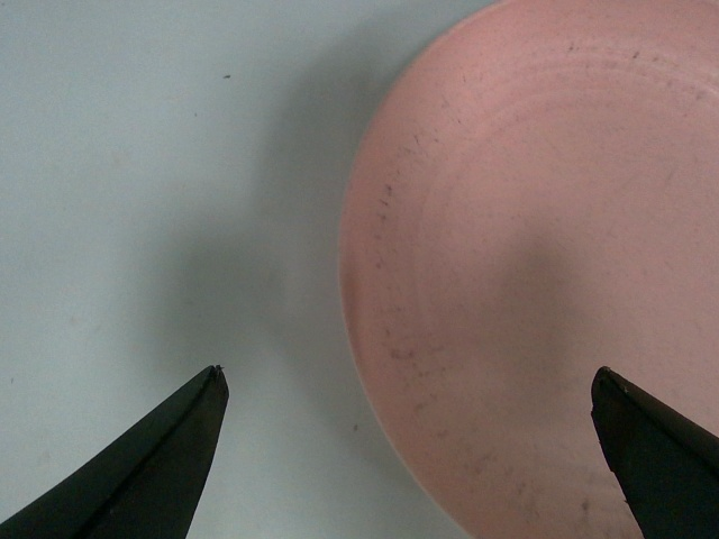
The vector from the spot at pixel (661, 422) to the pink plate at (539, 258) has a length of 95 millimeters.
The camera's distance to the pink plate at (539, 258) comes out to 168 millimeters.
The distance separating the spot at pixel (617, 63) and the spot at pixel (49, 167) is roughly 229 millimeters.
